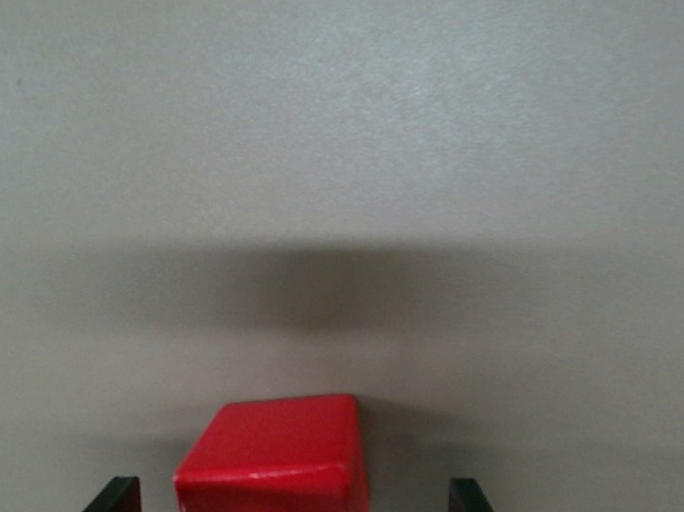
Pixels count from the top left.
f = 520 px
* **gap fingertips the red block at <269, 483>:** 0.03 m
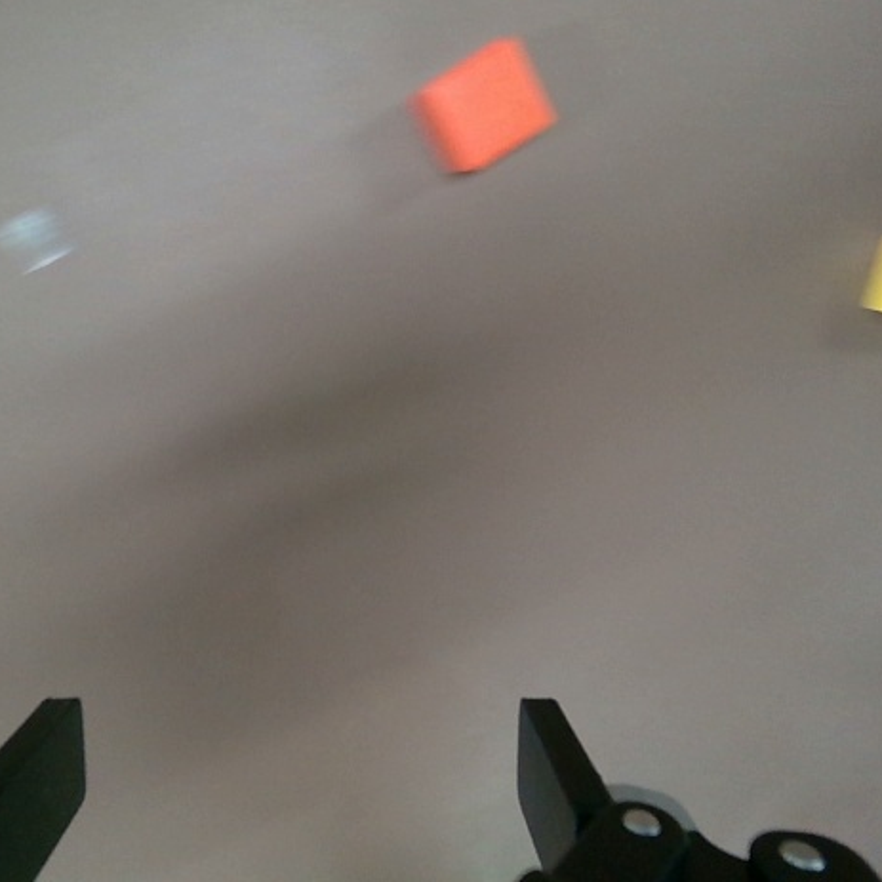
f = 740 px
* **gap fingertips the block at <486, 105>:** 0.33 m
